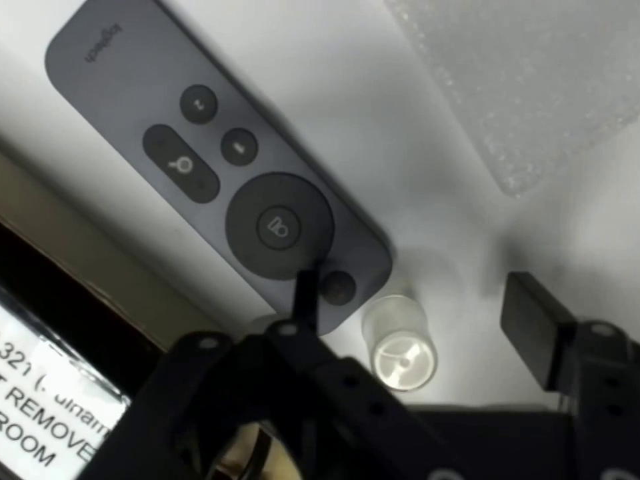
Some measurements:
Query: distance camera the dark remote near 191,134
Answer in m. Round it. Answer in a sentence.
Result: The range from the camera to the dark remote near 191,134 is 0.17 meters.
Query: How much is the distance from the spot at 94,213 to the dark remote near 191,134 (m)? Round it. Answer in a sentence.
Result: As the crow flies, the spot at 94,213 to the dark remote near 191,134 is 0.05 meters.
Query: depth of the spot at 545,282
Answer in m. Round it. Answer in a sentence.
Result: The estimated depth of the spot at 545,282 from the camera is 0.18 meters.
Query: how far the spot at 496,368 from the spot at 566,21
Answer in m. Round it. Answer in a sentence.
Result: The vector from the spot at 496,368 to the spot at 566,21 has a length of 0.12 meters.
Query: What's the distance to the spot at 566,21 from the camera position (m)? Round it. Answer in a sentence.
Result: Relative to the camera, the spot at 566,21 sits at a depth of 0.16 meters.
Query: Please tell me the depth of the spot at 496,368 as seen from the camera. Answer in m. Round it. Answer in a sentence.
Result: The range from the camera to the spot at 496,368 is 0.19 meters.
